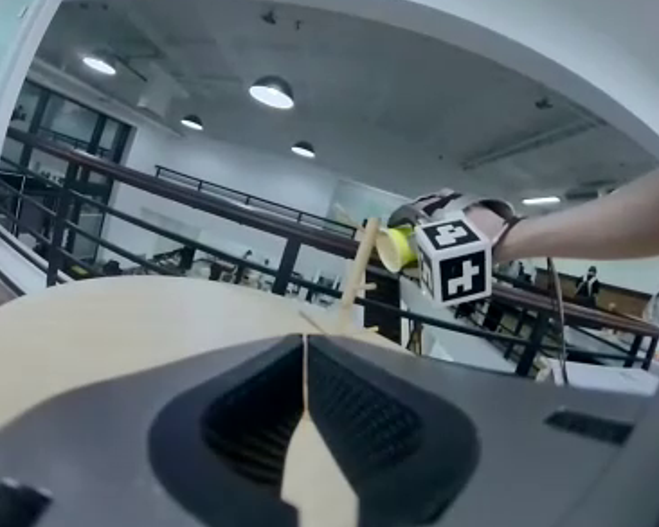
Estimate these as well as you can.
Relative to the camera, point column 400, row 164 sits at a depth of 602.6 centimetres.
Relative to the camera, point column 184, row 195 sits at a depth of 107.9 centimetres.
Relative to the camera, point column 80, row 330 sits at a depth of 36.6 centimetres.
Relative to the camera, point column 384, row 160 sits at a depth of 599.9 centimetres.
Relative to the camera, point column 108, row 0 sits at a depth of 200.4 centimetres.
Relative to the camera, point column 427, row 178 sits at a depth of 610.8 centimetres.
